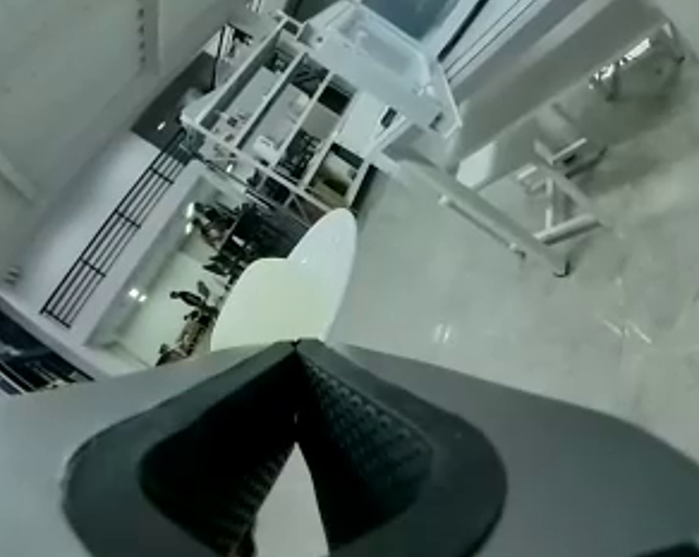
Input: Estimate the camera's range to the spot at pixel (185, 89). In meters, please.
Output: The distance from the camera to the spot at pixel (185, 89) is 3.51 meters.
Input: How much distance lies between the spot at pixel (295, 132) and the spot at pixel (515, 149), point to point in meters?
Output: The distance separating the spot at pixel (295, 132) and the spot at pixel (515, 149) is roughly 2.85 meters.
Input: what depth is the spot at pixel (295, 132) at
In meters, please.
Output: Looking through the camera, the spot at pixel (295, 132) is about 3.35 meters away.
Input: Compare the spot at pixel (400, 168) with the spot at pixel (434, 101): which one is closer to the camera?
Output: Weighing the spot at pixel (400, 168) against the spot at pixel (434, 101) for camera distance, the nearer is the spot at pixel (434, 101).
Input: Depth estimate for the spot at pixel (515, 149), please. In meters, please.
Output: The spot at pixel (515, 149) is at a depth of 0.91 meters.
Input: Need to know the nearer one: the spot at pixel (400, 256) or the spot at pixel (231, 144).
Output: For the spot at pixel (400, 256) versus the spot at pixel (231, 144), closer to the camera is the spot at pixel (400, 256).
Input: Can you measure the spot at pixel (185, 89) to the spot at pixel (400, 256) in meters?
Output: Measured in 3D, the distance from the spot at pixel (185, 89) to the spot at pixel (400, 256) is 3.24 meters.
